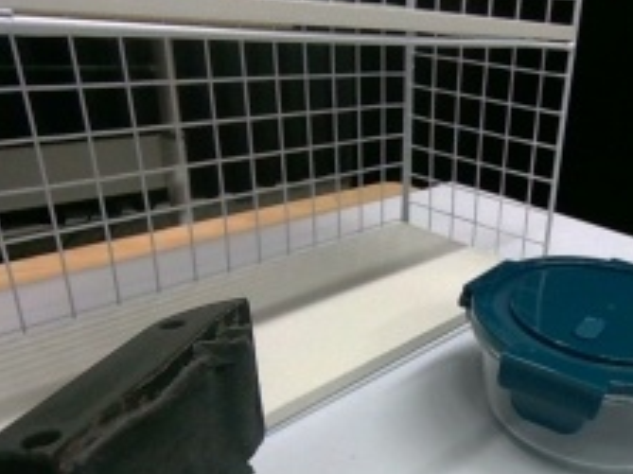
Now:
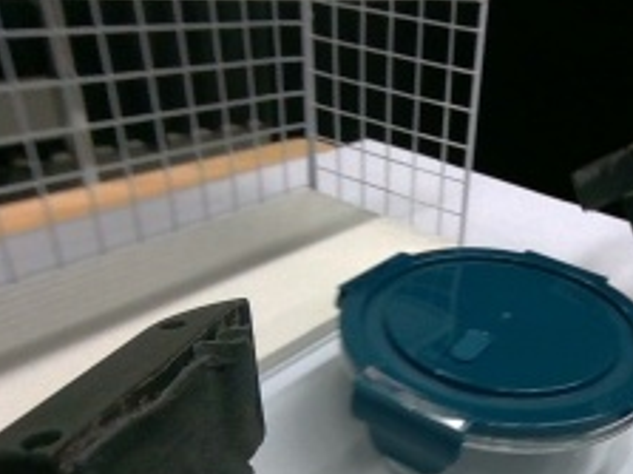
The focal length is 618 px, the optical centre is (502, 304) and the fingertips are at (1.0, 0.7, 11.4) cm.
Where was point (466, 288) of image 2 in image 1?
[574, 286]
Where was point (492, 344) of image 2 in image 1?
[607, 327]
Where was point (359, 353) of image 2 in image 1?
[496, 334]
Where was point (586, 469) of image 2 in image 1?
out of view
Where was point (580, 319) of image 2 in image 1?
out of view
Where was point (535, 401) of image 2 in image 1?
out of view
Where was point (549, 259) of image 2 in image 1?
out of view
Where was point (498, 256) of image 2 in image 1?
[594, 263]
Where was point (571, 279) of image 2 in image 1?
out of view
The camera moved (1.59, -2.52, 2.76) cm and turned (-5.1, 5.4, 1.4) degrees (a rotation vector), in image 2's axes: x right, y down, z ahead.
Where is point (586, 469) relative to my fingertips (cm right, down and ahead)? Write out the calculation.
In image 1: out of view, so can't triangulate
Depth by eye: about 28.2 cm
Right of the camera = (x - centre x) * depth / focal length = (586 - 502) * 28.2 / 618 = 3.8 cm
Down from the camera = (y - centre y) * depth / focal length = (469 - 304) * 28.2 / 618 = 7.5 cm
From the fingertips = (right, down, depth) - fingertips = (3.8, 7.5, 28.2) - (1.0, 0.7, 11.4) = (2.8, 6.8, 16.8) cm
Between the fingers? no
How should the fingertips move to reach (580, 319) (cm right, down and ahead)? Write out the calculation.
In image 1: out of view, so can't triangulate
Depth by eye: about 29.4 cm
Right of the camera = (x - centre x) * depth / focal length = (580 - 502) * 29.4 / 618 = 3.7 cm
Down from the camera = (y - centre y) * depth / focal length = (319 - 304) * 29.4 / 618 = 0.7 cm
From the fingertips = (right, down, depth) - fingertips = (3.7, 0.7, 29.4) - (1.0, 0.7, 11.4) = (2.7, 0.0, 18.0) cm
Between the fingers? no
